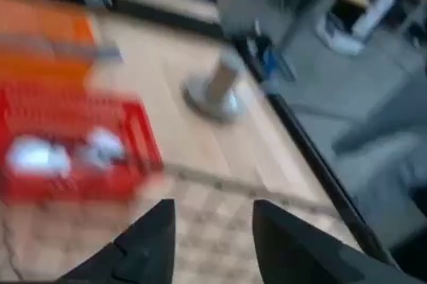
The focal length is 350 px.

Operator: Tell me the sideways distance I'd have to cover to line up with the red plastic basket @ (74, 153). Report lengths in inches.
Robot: left: 4.5
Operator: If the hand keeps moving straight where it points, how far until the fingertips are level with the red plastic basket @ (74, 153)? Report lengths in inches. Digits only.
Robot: 8.8
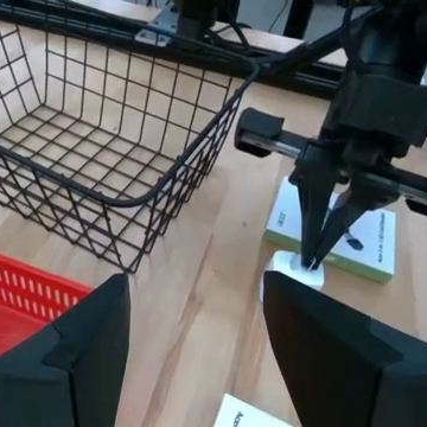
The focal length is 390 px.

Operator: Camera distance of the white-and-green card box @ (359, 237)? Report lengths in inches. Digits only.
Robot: 14.2
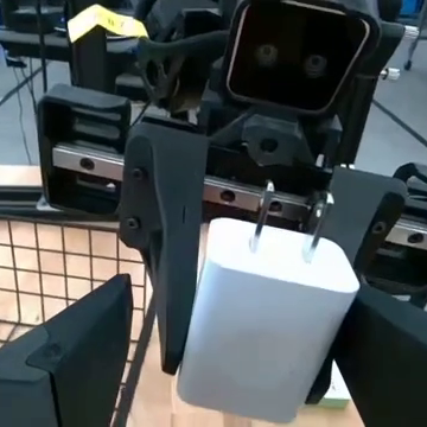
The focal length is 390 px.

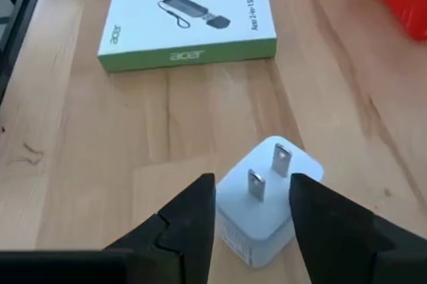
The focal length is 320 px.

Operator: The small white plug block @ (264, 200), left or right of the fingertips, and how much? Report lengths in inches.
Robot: right: 0.2
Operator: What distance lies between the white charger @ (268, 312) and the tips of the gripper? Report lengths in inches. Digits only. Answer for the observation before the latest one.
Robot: 1.0
